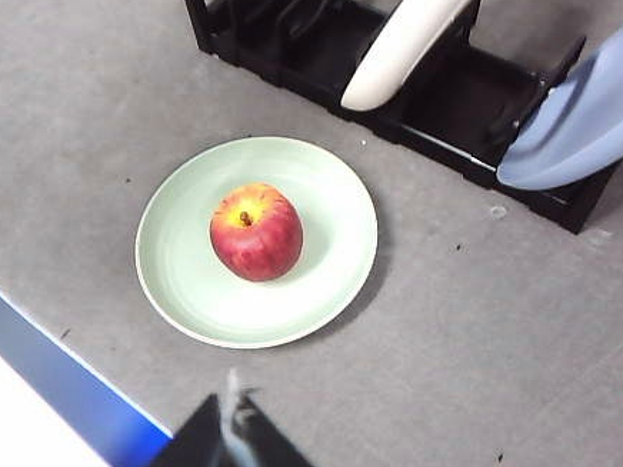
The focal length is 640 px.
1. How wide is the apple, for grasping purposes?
Approx. 7.4 cm.
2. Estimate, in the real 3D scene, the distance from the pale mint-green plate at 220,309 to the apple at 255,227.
Approx. 8.2 cm.
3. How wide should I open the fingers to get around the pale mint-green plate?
Approx. 19.9 cm.
